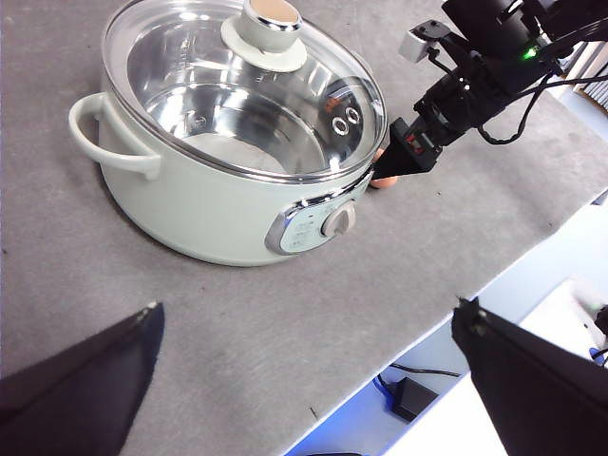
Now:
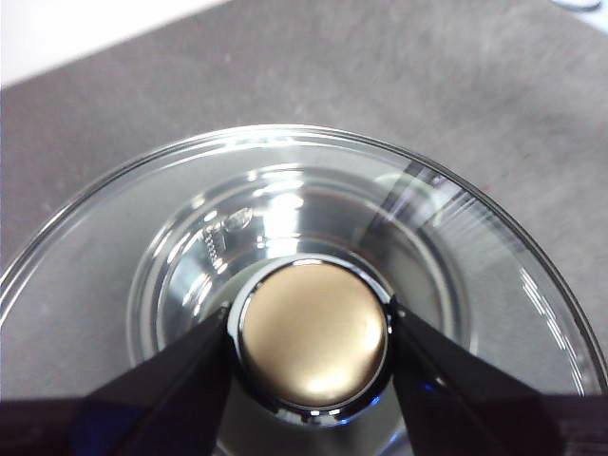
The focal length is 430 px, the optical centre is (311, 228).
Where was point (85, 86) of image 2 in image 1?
out of view
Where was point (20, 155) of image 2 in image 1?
out of view
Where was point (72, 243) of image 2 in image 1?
out of view
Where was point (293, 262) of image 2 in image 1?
out of view
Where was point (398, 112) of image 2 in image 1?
hidden
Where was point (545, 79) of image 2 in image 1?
hidden
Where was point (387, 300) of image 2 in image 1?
moved
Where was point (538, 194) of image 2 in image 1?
hidden
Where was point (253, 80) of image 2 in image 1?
out of view
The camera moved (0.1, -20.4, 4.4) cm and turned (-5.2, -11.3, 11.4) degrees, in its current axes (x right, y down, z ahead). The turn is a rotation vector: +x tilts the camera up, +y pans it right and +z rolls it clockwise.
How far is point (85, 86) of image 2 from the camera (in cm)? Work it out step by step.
Match in image 1: out of view, so can't triangulate
Depth ≈ 59.7 cm
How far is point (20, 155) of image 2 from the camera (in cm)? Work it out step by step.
Match in image 1: out of view, so can't triangulate
Depth ≈ 52.7 cm
